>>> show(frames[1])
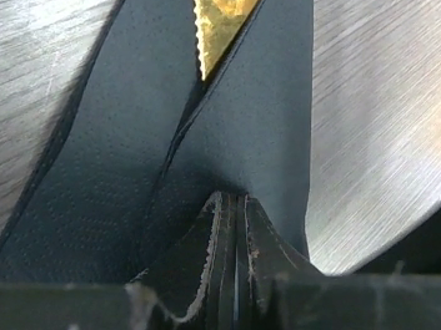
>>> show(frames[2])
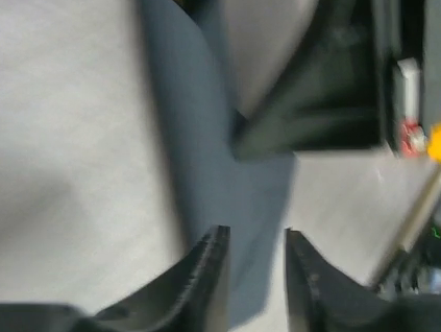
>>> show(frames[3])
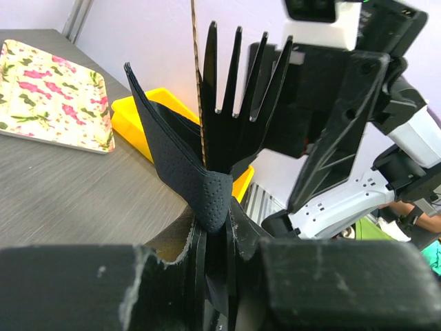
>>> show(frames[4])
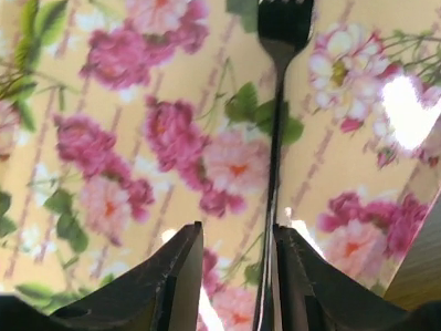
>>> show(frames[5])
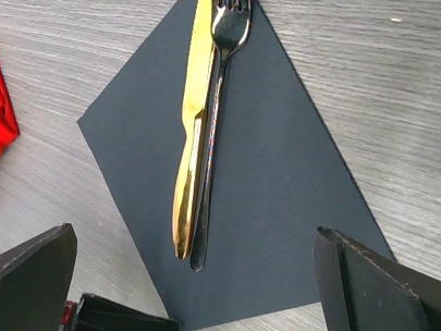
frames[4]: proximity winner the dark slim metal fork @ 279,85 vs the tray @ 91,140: The dark slim metal fork.
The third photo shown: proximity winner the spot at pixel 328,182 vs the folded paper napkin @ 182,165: The folded paper napkin @ 182,165.
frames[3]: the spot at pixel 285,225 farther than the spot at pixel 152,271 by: 52cm.
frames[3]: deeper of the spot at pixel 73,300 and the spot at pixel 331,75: The spot at pixel 331,75.
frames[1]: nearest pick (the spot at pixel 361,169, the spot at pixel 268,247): The spot at pixel 268,247.
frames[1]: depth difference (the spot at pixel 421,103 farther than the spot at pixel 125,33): 15cm.
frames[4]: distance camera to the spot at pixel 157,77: 21cm.
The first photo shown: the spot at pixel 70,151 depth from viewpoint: 11cm.
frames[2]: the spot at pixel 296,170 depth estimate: 29cm.
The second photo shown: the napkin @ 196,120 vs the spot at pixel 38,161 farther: The napkin @ 196,120.
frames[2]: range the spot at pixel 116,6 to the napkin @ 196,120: 6cm.
